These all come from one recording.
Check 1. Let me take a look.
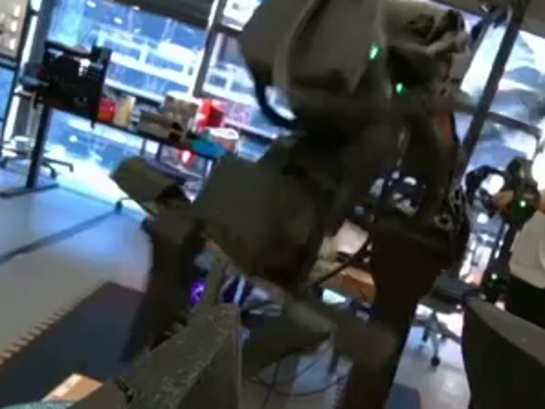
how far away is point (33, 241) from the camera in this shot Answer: approx. 3.77 m
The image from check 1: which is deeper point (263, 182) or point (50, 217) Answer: point (50, 217)
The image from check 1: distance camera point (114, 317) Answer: approx. 3.05 m
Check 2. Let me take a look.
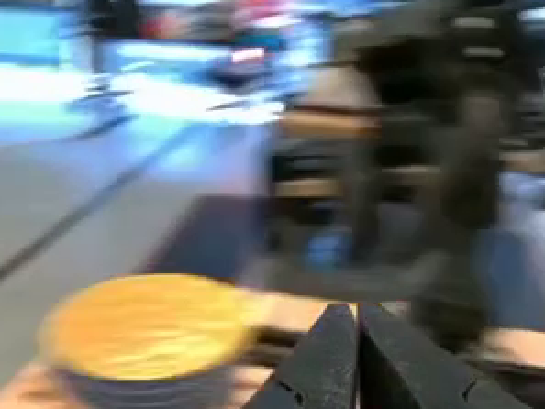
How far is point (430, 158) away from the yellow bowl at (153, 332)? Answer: approx. 0.21 m
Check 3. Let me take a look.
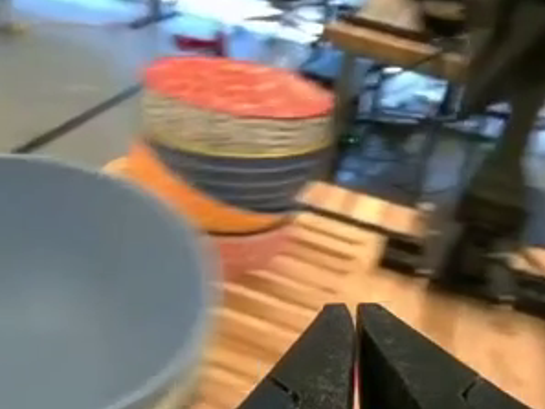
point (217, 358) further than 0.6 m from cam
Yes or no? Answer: no
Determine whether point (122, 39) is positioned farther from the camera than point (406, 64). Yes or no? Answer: yes
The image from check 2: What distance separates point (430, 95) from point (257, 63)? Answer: approx. 4.47 m
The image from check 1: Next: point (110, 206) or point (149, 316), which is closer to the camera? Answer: point (149, 316)
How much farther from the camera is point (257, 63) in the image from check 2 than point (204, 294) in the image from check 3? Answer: 4.49 m
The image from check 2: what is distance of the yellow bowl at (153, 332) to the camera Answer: approx. 0.39 m
